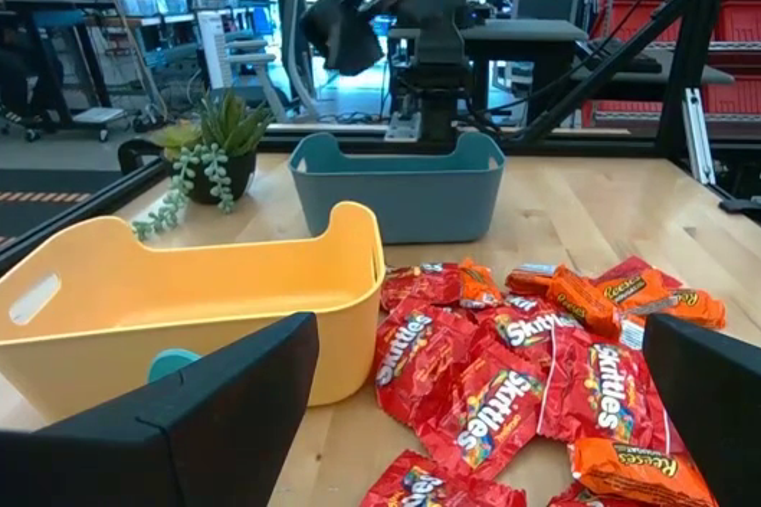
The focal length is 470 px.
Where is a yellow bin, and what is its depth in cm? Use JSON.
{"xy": [105, 300], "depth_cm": 32.2}
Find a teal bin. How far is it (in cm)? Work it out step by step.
Pixel: (429, 195)
Opposite edges: (297, 187), (498, 187)
Span in the image = 498 - 297 = 201 px
Real span ~ 18.3 cm
Distance = focal length * real span / span in the image = 470 * 18.3 / 201 = 42.8 cm
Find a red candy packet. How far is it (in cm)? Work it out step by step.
Pixel: (479, 428)
Opposite edges: (441, 464), (529, 363)
Span in the image = sqrt((529 - 441)**2 + (464 - 363)**2) = 134 px
Real span ~ 7.9 cm
Distance = focal length * real span / span in the image = 470 * 7.9 / 134 = 27.7 cm
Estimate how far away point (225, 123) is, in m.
0.50
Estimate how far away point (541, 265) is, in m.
0.39
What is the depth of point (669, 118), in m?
0.71
